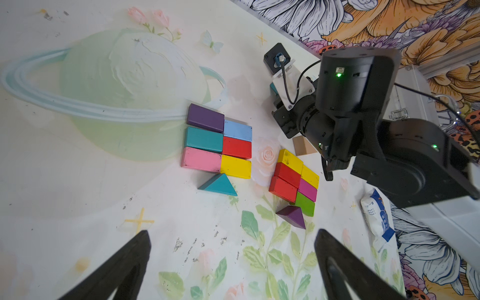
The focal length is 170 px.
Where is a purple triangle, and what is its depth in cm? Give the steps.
Position in the image: (290, 214)
Opposite edges: (289, 222), (300, 207)
Apparent size = √((300 − 289)² + (222 − 207)²) = 19 px
Actual size ≈ 3.5 cm
Distance from the camera = focal length × actual size / apparent size = 170 × 3.5 / 19 = 31.3 cm
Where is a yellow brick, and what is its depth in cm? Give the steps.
Position in the image: (235, 167)
Opposite edges: (234, 176), (237, 158)
Apparent size = √((237 − 234)² + (176 − 158)²) = 18 px
Actual size ≈ 3.0 cm
Distance from the camera = focal length × actual size / apparent size = 170 × 3.0 / 18 = 28.3 cm
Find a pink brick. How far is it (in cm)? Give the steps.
Position in the image: (199, 159)
Opposite edges: (182, 156), (220, 164)
Apparent size = √((220 − 182)² + (164 − 156)²) = 39 px
Actual size ≈ 6.1 cm
Distance from the camera = focal length × actual size / apparent size = 170 × 6.1 / 39 = 26.6 cm
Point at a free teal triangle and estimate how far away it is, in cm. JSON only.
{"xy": [219, 184], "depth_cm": 24.9}
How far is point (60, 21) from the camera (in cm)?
21.4
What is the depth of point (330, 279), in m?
0.08
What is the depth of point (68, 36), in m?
0.21
